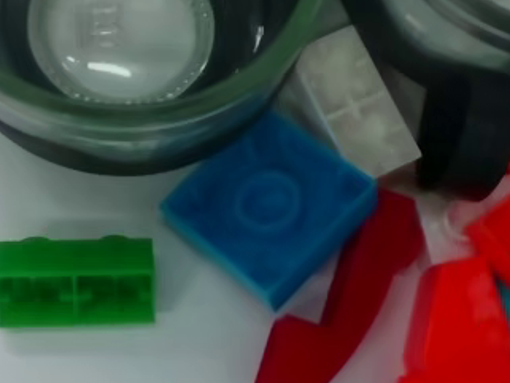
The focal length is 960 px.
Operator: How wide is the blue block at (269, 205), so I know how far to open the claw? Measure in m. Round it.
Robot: Around 0.03 meters across.
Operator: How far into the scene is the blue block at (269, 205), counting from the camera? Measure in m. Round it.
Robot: I'd say 0.20 meters.
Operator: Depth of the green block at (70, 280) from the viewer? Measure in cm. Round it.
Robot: It's 19 centimeters away.
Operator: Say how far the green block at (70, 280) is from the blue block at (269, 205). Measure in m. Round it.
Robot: It comes to 0.04 meters.
